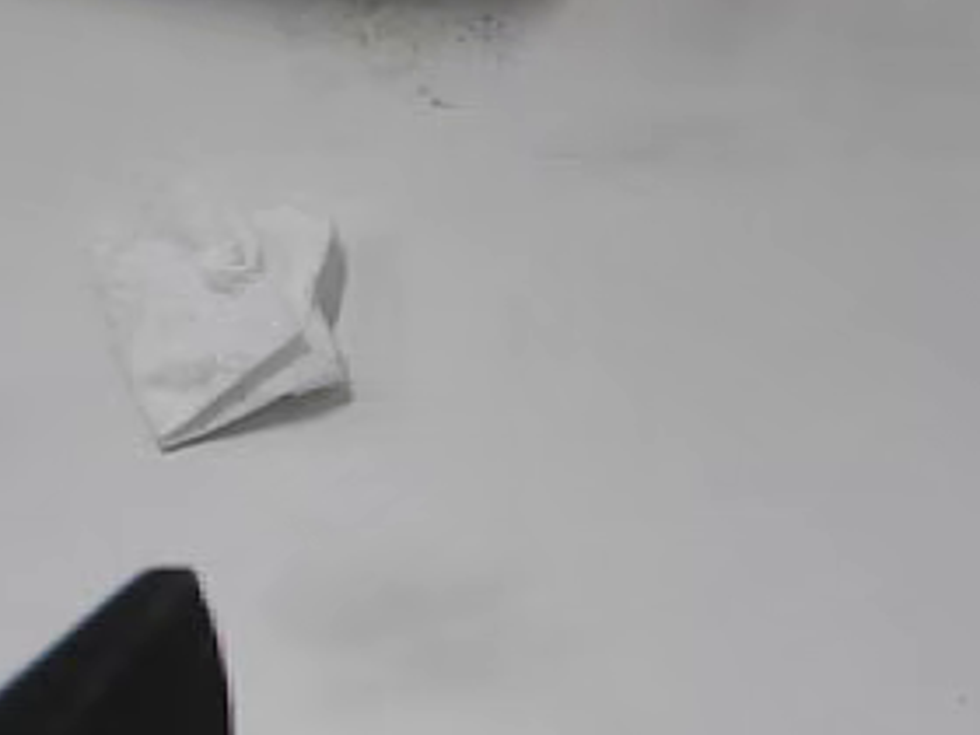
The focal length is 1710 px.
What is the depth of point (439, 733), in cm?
33.8
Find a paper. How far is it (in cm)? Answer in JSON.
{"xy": [215, 292], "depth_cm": 40.5}
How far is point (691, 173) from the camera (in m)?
0.427
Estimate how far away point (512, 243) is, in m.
0.413
